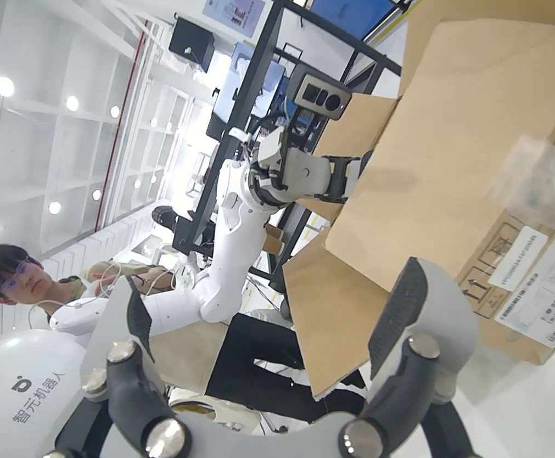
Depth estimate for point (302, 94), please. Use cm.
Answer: Measured from the camera, point (302, 94) is 29.1 cm away.
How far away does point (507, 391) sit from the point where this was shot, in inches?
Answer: The range from the camera to point (507, 391) is 10.1 in.
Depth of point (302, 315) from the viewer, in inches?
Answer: Along the camera's viewing axis, point (302, 315) is 13.0 in out.
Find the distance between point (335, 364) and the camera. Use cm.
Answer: Point (335, 364) sits 23.7 cm from the camera.
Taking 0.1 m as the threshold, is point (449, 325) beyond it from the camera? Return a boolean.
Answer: False
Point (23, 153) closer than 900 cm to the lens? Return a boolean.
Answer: True
